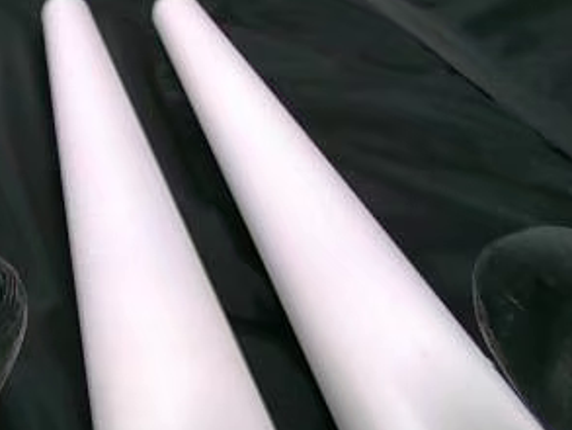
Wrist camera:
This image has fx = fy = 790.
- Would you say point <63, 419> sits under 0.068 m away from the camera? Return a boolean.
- false
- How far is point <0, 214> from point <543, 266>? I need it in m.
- 0.180 m
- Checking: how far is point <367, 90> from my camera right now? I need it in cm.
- 32.8 cm
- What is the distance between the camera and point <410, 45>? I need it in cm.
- 37.8 cm
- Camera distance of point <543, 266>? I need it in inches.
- 3.5 in
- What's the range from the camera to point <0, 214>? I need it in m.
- 0.230 m
